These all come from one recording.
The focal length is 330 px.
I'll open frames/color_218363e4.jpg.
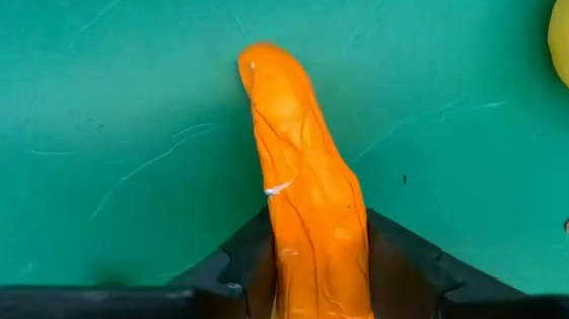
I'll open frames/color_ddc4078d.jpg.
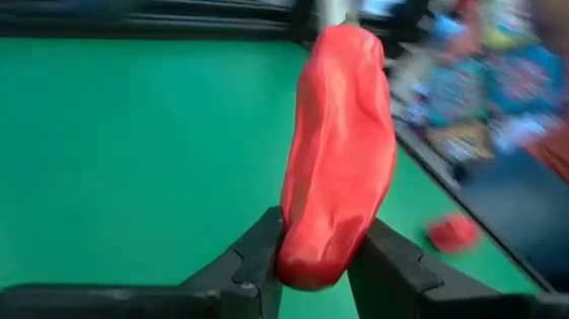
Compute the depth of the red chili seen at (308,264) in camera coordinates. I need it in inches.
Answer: Somewhere near 3.1in.
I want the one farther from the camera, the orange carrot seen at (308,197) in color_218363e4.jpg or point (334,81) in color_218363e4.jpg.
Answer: Looks like point (334,81) in color_218363e4.jpg.
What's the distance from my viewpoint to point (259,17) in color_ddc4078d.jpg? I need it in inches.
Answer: 15.5in from the camera.
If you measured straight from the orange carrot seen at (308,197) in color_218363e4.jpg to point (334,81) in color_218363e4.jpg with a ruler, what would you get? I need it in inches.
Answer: It's about 1.8in.
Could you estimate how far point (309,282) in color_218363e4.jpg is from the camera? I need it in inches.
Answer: 3.4in or so.
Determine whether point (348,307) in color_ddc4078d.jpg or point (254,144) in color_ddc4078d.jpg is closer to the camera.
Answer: I'd say point (348,307) in color_ddc4078d.jpg.
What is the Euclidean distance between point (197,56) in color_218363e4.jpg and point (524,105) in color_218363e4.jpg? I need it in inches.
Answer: My estimate is 4.9in.
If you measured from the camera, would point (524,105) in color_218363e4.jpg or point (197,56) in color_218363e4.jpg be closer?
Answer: It looks like point (197,56) in color_218363e4.jpg is nearer.
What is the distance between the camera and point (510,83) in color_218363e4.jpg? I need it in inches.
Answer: Depth: 5.0in.
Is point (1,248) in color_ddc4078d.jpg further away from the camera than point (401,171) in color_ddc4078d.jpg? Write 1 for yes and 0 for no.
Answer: 0
